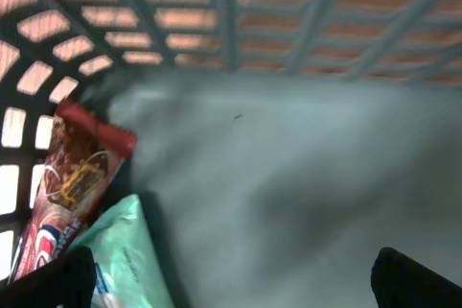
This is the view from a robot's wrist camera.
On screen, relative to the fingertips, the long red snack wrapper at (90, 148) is higher.
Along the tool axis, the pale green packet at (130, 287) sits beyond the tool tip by 6.3 cm.
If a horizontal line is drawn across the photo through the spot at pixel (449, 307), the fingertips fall above it.
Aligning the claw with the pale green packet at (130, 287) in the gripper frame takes 6.1 cm left and 8.3 cm down.
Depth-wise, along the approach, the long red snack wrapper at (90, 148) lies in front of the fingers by 11.5 cm.
